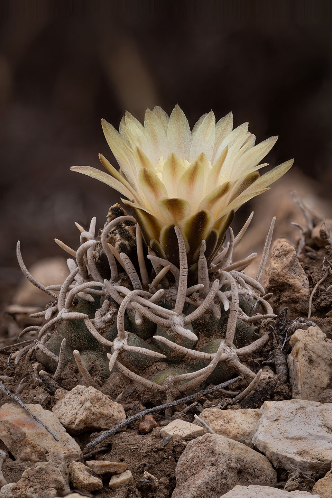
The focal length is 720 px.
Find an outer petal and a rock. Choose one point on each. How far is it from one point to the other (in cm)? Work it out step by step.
Outer petal: at (120, 152), depth ≈ 12.6 cm
Rock: at (87, 410), depth ≈ 11.2 cm
Offset across the image ≈ 4.2 cm
Depth offset = 12.6 - 11.2 = 1.4 cm
Total distance = √(offset across the image² + depth offset²) = √(4.2² + 1.4²) = 4.4 cm
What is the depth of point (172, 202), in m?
0.12
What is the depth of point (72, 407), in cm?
11.4
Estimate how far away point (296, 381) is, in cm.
12.1
